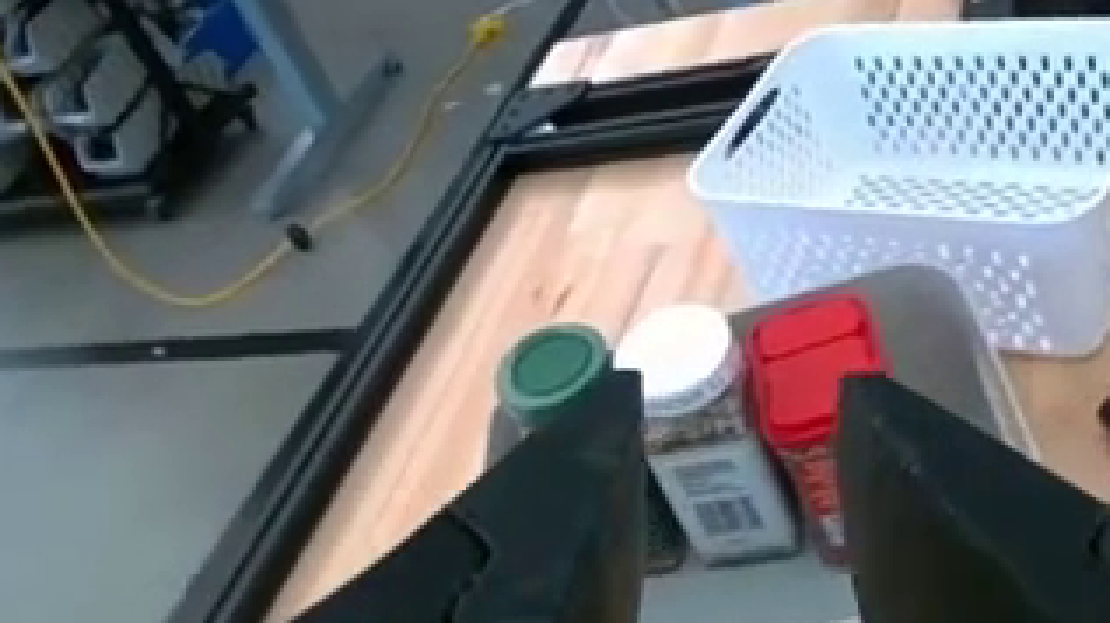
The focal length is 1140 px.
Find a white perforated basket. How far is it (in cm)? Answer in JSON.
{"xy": [933, 141], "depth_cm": 61.3}
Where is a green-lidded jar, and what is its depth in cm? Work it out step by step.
Pixel: (558, 358)
Opposite edges: (506, 406), (592, 329)
Span in the image = √((592 - 506)² + (406 - 329)²) = 115 px
True span ≈ 4.3 cm
Depth = focal length × true span / span in the image = 1140 × 4.3 / 115 = 42.6 cm
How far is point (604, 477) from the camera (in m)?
0.082
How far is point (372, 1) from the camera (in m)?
3.759
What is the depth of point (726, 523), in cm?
44.1
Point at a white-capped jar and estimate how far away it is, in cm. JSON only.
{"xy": [677, 348], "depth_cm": 41.2}
